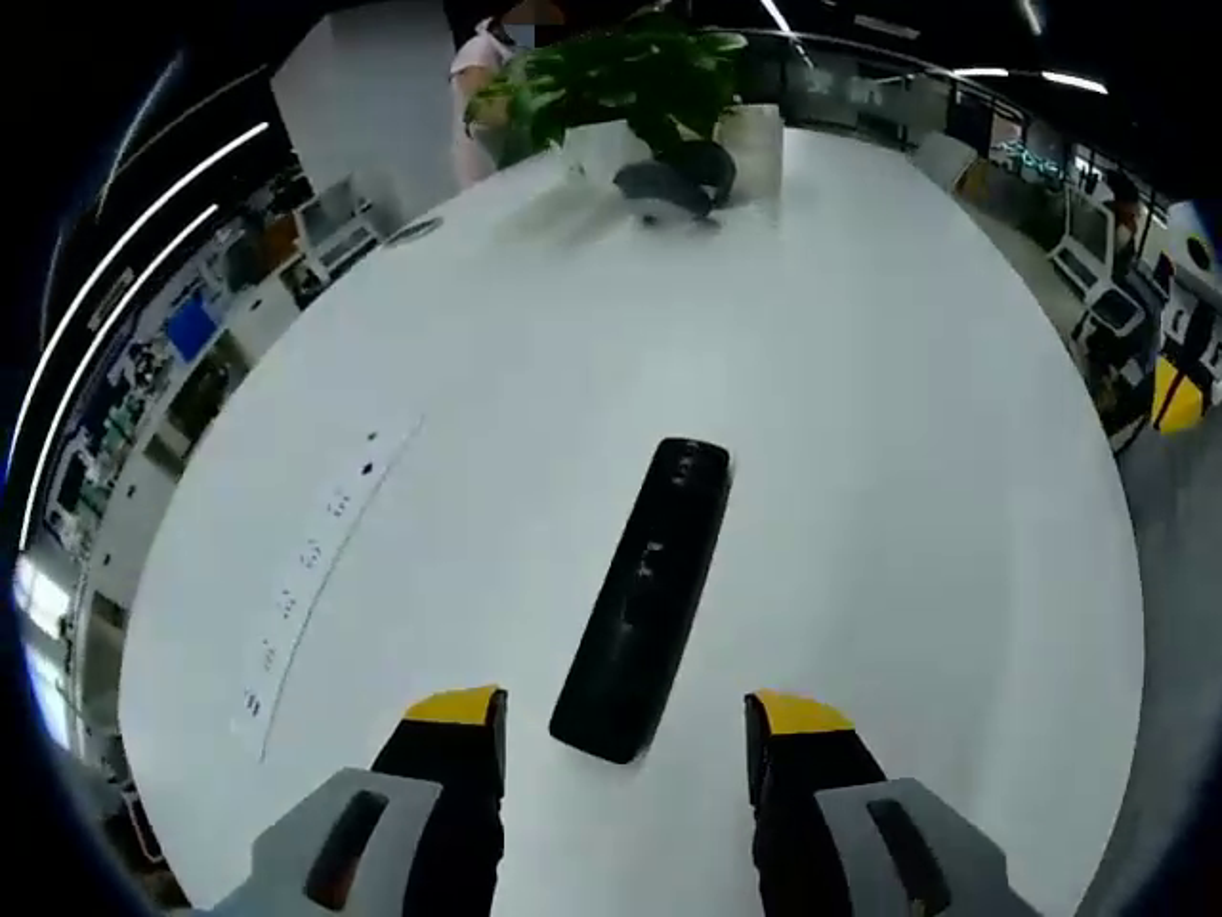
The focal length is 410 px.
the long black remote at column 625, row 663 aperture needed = 4.1 cm
